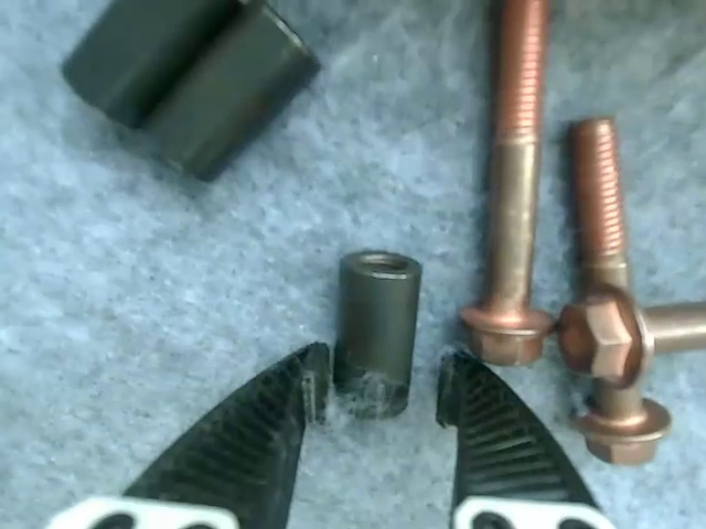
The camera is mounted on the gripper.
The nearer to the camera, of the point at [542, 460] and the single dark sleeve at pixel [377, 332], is the point at [542, 460].
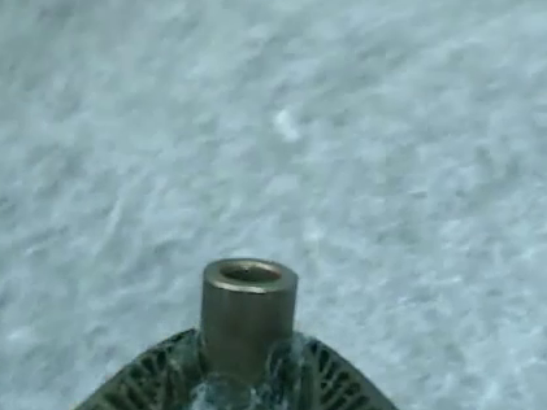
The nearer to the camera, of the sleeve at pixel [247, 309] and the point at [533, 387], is the sleeve at pixel [247, 309].
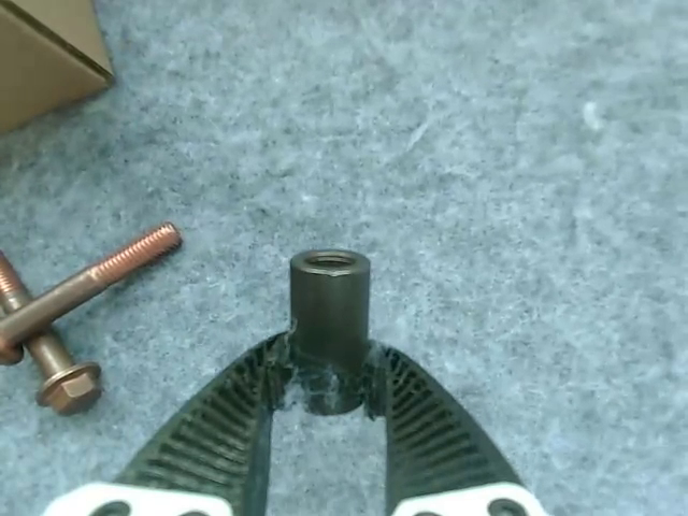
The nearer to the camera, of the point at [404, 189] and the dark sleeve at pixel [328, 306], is the dark sleeve at pixel [328, 306].
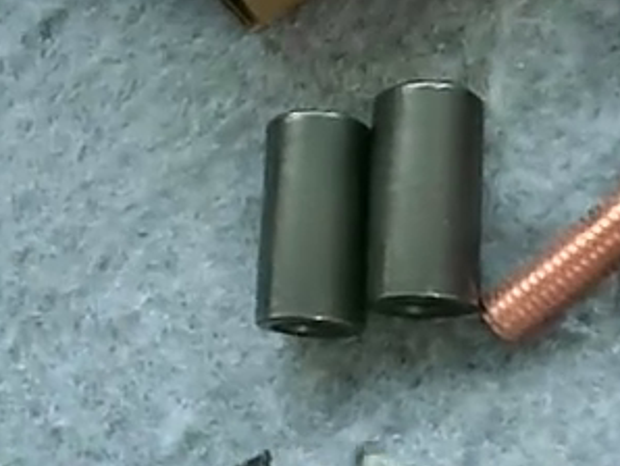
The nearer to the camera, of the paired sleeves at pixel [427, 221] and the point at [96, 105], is the paired sleeves at pixel [427, 221].
